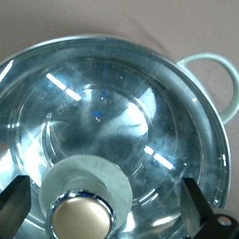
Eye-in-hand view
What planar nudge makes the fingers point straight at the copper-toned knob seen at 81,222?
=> 1.6 cm left, then 1.9 cm down.
